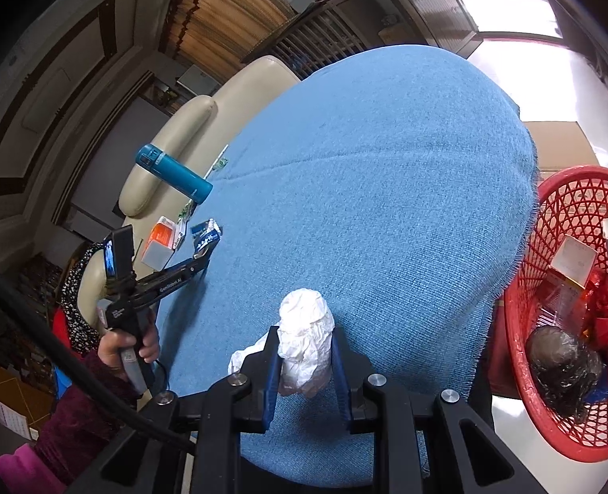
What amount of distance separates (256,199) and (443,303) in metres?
0.293

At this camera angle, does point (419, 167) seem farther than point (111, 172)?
No

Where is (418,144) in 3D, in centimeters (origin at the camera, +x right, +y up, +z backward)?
(10.0, 9.2, -18.5)

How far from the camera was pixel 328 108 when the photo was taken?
1.182 ft

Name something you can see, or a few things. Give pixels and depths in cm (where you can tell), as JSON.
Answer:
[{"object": "crumpled white tissue", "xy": [306, 330], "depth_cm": 10.1}, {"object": "red plastic mesh basket", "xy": [538, 378]}]

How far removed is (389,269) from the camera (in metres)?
0.147

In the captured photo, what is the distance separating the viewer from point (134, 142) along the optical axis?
3.409 metres

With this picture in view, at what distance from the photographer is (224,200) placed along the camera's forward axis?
461mm

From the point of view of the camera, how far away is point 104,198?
3302 millimetres

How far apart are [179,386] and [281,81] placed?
1073 mm

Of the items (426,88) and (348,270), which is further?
(426,88)

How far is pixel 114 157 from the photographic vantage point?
326.4 centimetres

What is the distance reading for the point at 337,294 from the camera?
16.6 cm

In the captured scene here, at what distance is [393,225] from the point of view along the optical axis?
163 millimetres

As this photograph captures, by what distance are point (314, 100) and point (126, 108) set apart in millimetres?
4902

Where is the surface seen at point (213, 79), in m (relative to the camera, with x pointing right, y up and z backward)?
(-1.703, 3.237, -3.622)

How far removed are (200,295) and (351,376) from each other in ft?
0.992
